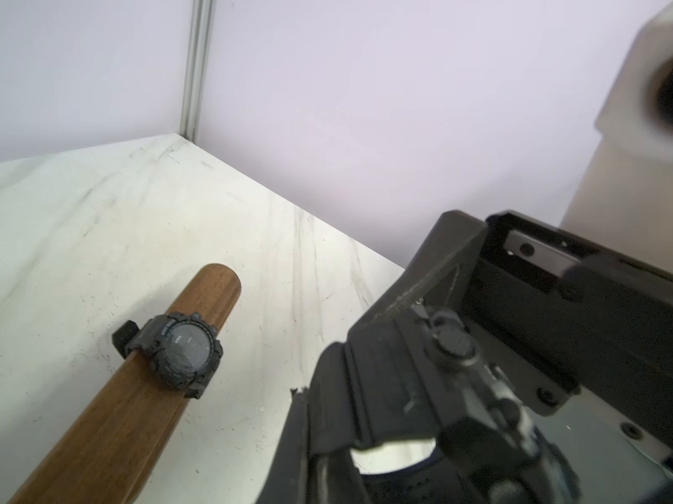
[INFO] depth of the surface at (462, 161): 0.606 m
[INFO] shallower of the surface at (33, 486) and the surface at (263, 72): the surface at (33, 486)
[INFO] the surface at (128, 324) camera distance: 0.222 m
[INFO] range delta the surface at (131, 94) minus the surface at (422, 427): 0.477 m
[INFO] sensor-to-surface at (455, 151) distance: 0.601 m
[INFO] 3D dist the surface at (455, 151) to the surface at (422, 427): 0.627 m
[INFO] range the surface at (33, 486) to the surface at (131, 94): 0.633 m
